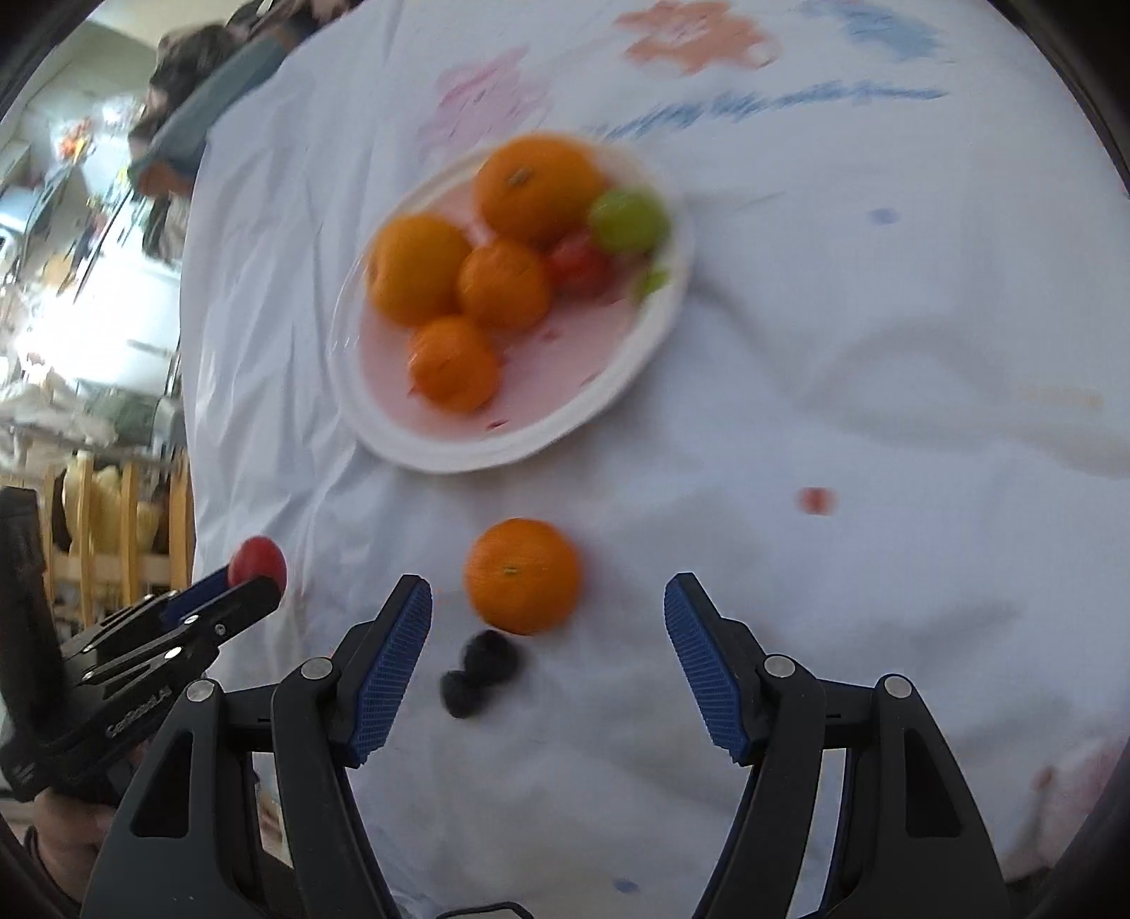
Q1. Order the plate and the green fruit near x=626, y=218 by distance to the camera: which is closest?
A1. Should be the green fruit.

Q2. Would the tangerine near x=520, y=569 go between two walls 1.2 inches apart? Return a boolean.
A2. False

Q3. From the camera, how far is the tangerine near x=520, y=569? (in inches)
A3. I'd say 6.0 inches.

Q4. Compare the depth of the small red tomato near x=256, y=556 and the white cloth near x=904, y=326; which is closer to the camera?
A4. It's the white cloth.

